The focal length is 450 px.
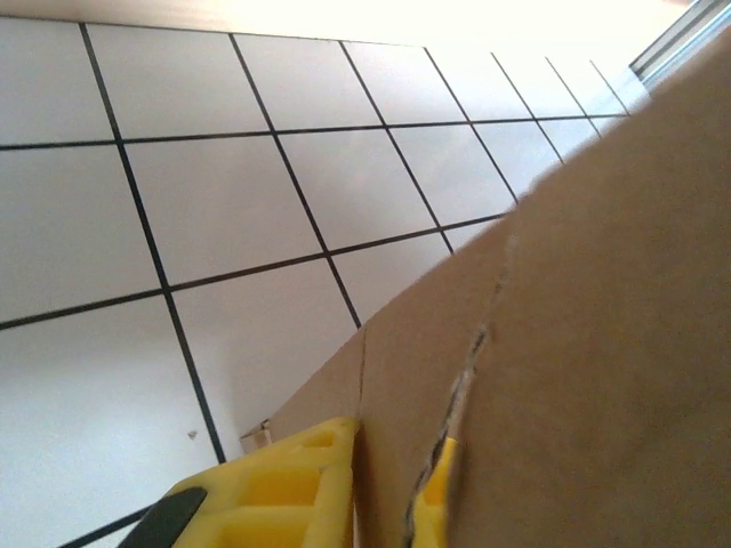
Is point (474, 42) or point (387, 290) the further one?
point (474, 42)

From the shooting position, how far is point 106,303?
0.226 meters

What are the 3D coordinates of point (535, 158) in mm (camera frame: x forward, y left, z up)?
(444, -170, 117)

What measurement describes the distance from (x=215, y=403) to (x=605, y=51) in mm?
669

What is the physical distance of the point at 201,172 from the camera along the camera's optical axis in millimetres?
282

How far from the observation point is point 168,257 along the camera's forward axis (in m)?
0.249

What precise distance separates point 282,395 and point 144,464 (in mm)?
71

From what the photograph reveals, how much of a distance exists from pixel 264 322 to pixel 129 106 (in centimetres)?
16.3

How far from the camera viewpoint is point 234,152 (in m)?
0.299

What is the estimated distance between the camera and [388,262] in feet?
1.021

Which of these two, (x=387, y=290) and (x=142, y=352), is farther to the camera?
(x=387, y=290)

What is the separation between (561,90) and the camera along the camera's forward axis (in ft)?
1.748

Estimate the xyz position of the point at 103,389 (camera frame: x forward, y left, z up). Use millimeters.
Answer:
(209, 121, -53)

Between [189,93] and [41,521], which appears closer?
[41,521]

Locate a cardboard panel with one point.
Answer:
[571,344]

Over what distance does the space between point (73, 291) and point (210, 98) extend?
0.163 m

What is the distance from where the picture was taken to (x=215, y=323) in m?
0.244

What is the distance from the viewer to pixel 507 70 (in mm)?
500
